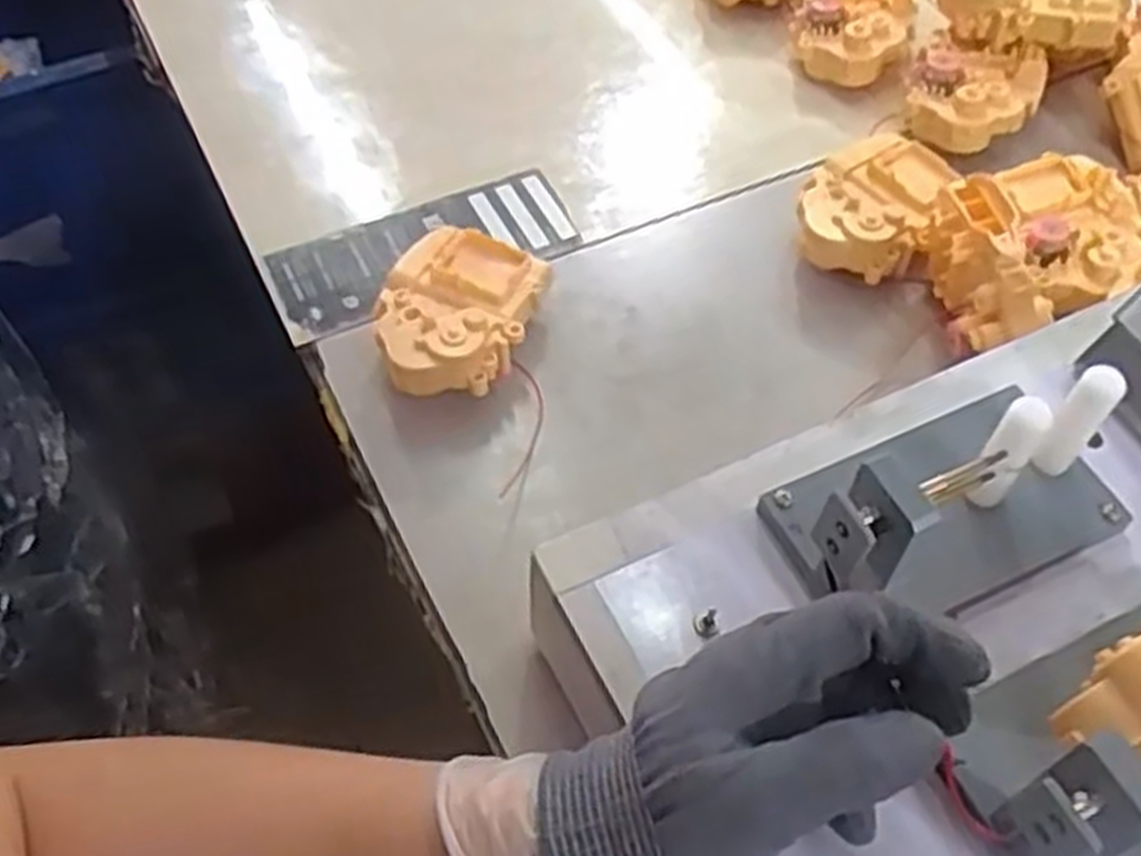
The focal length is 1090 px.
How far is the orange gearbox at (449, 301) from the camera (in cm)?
53.9
